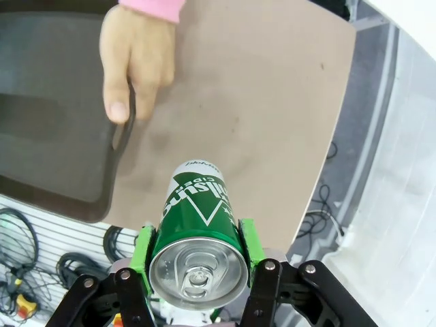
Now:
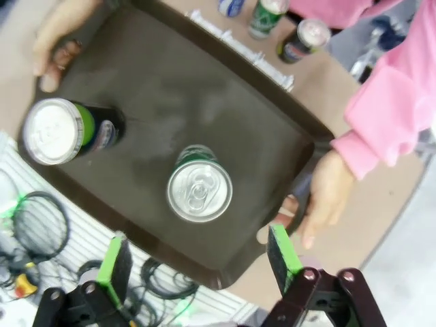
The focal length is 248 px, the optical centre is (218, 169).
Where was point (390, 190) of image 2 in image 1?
[321, 66]
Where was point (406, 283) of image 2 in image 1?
[417, 182]
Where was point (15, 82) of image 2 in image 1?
out of view
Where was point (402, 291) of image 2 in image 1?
[415, 192]
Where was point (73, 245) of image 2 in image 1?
[44, 247]
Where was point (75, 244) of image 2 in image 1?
[44, 245]
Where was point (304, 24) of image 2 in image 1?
out of view
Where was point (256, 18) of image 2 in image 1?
out of view
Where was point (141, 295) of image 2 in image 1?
hidden
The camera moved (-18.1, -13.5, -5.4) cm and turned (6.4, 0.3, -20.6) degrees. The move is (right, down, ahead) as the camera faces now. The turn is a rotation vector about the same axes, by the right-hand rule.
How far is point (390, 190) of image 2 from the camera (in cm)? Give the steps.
Match in image 1: (321, 66)
Lens distortion: too large to triangulate
Depth ≈ 54.8 cm
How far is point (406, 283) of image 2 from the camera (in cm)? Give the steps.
Match in image 1: (417, 182)
Lens distortion: too large to triangulate
Depth ≈ 118.3 cm
